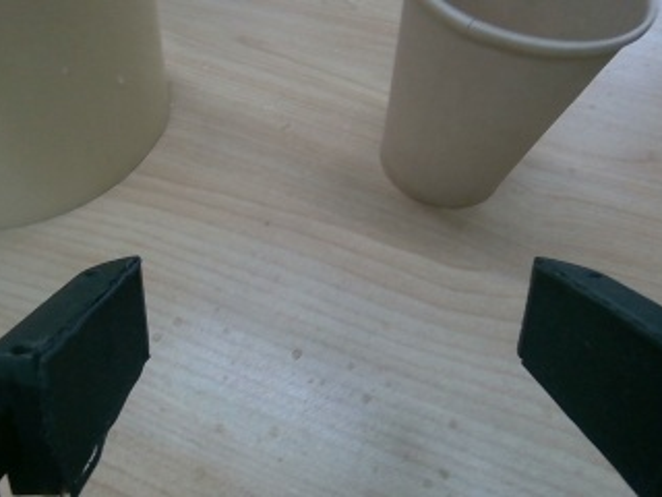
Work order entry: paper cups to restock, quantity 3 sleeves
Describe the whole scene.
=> A plain beige paper cup stands at the upper right of a light wood-grain surface, and part of a larger beige rounded object is at the upper left. Two dark gripper fingers reach in from the lower left and right, with an empty, lightly spotted patch of the surface between them.
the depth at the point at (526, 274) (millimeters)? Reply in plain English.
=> About 182 mm from the camera.
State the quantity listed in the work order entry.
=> 3 sleeves
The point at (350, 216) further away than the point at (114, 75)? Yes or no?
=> yes
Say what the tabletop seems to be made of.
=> It seems to be made of light-coloured wood or a wood-look laminate.
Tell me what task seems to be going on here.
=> The open gripper may be getting ready to pick something up, but it isn't holding anything and the exact task isn't clear.
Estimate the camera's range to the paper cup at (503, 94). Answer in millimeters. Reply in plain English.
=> Looks like 136 mm.
